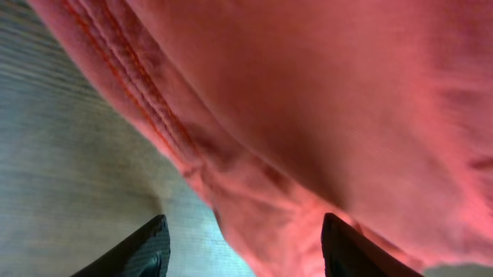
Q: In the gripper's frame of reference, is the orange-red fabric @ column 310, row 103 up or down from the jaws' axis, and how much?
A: 0.042 meters up
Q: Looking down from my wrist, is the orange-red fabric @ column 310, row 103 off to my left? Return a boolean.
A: false
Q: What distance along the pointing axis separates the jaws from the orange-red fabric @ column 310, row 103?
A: 0.023 meters
